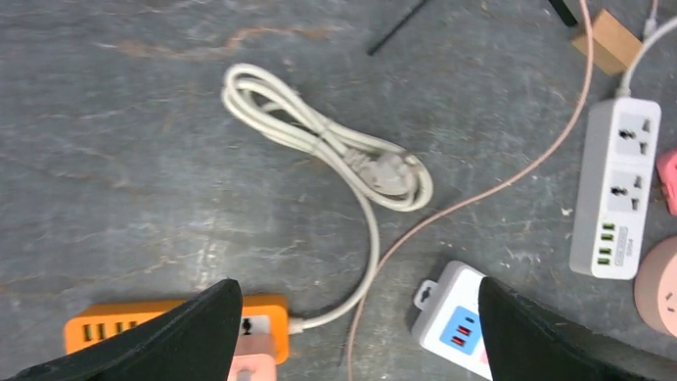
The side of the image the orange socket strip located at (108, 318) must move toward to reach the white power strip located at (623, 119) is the right.
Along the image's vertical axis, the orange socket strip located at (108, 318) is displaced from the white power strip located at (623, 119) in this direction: down.
